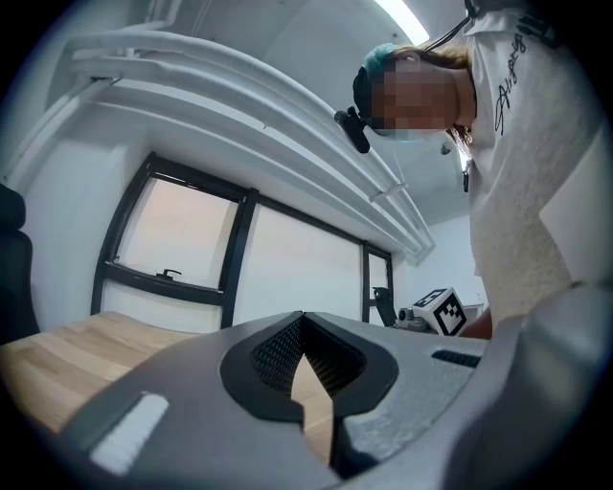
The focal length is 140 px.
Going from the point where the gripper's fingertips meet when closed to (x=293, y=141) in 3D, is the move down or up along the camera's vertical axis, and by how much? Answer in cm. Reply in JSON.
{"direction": "up", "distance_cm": 76.0}

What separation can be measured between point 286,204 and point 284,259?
537 millimetres

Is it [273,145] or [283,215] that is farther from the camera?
[283,215]

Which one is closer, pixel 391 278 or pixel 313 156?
pixel 313 156

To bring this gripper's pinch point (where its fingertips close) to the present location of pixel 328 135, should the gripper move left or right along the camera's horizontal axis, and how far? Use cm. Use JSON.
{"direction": "right", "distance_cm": 17.6}

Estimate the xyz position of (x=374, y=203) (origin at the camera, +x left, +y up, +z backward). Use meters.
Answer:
(-0.841, 0.422, -1.588)

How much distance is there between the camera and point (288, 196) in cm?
126.7

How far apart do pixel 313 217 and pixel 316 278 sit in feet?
2.146

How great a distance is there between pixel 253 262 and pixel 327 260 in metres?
0.826

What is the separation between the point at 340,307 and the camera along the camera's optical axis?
5.136 ft

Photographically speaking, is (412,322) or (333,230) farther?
(333,230)

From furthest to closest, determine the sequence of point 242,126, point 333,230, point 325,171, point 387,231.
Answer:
point 387,231 > point 333,230 > point 325,171 > point 242,126

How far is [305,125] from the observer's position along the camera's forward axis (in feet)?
2.769

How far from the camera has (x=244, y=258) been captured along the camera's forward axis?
1.100m

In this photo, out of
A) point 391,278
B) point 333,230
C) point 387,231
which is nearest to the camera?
point 333,230

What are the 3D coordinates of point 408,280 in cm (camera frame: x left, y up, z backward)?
(-191.0, -76.6, -225.9)

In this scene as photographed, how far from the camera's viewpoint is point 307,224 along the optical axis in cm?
157.2

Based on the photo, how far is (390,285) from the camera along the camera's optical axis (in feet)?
7.662

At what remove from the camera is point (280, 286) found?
3.969ft

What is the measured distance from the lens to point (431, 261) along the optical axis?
2552 millimetres

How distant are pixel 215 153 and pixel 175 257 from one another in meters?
0.775

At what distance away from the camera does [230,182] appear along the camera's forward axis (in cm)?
110.6

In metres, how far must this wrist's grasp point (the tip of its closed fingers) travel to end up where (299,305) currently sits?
1.289

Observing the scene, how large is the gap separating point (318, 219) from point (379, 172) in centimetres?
79.9

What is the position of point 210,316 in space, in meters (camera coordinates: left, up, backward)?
(0.643, -0.534, -0.830)

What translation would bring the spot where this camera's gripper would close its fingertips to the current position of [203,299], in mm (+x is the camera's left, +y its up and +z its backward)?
(676, -349, -707)

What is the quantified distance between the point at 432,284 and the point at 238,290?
3536mm
